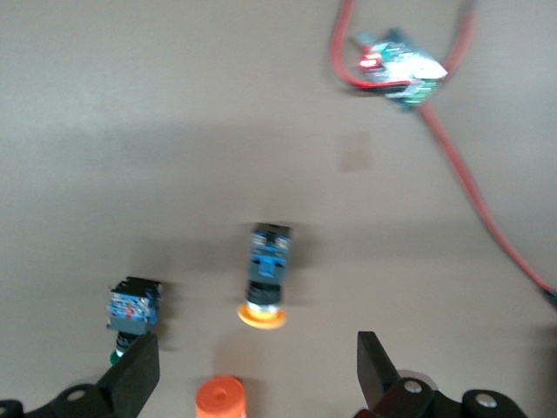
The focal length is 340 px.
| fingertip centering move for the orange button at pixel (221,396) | left by 46 mm, then down by 123 mm |
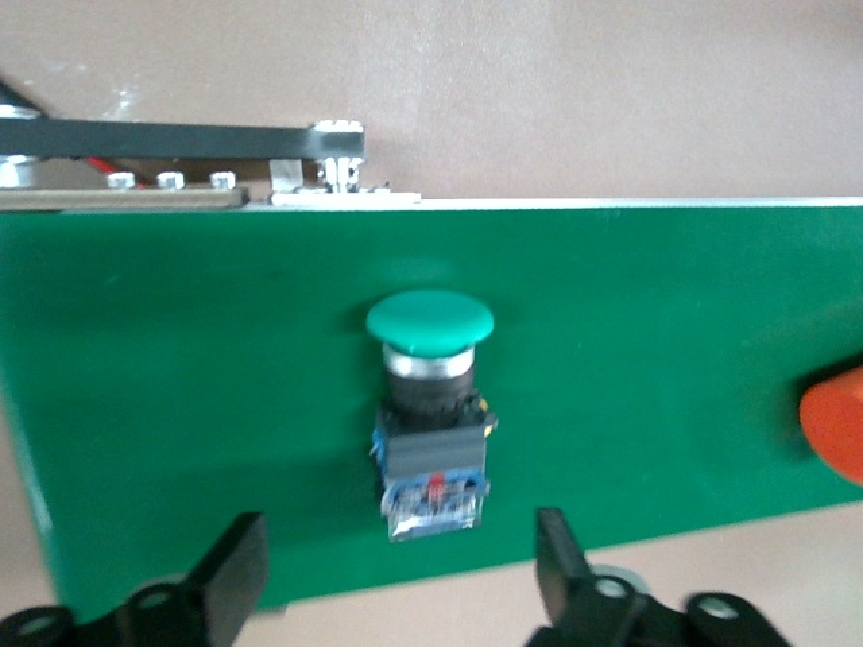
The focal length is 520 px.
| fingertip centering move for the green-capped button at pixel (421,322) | right by 6 mm, then up by 64 mm |
